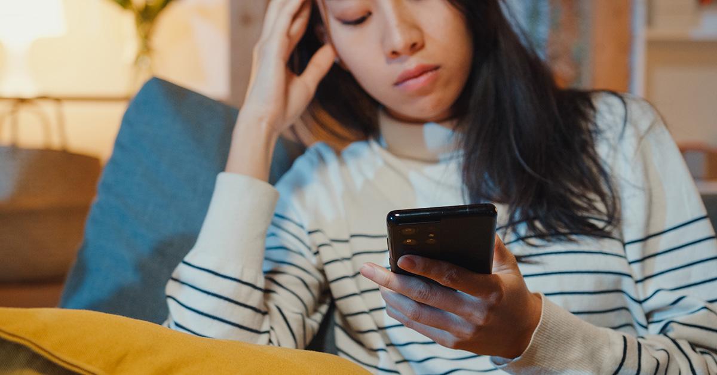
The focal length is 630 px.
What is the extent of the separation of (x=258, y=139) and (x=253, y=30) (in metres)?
1.94

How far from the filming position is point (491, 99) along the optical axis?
0.99 meters

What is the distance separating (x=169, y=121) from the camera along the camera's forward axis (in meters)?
1.04

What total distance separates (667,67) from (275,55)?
2401 millimetres

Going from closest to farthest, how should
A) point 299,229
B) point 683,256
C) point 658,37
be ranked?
1. point 683,256
2. point 299,229
3. point 658,37

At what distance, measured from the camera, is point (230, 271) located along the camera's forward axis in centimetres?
85

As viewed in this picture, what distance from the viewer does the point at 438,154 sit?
99cm

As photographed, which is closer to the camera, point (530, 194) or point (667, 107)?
point (530, 194)

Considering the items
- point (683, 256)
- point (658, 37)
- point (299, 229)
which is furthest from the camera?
point (658, 37)

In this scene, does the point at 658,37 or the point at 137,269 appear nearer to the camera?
the point at 137,269

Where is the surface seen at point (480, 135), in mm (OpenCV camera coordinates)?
(185, -79, 960)

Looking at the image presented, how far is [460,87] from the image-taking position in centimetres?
98

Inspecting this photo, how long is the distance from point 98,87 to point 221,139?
93.6 inches

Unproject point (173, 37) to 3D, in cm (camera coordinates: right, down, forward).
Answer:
(-87, -71, 298)

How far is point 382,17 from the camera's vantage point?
934 millimetres

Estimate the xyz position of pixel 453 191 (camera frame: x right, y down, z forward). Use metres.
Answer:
(0.14, 0.01, 0.94)

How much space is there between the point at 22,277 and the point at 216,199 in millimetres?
1148

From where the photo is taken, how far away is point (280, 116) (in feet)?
3.26

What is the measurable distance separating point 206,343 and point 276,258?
0.40 m

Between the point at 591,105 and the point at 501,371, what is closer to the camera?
the point at 501,371

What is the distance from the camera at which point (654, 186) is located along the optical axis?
0.87m

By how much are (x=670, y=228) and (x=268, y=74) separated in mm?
623

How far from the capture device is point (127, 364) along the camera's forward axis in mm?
502
